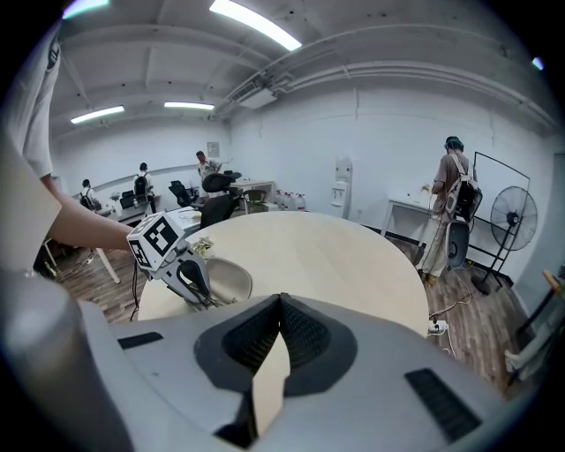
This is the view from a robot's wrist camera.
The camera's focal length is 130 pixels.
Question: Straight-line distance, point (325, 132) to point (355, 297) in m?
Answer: around 2.87 m

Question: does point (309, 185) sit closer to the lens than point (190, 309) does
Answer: nope

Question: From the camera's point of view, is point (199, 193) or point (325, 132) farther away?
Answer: point (199, 193)

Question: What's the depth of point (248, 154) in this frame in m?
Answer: around 3.78 m

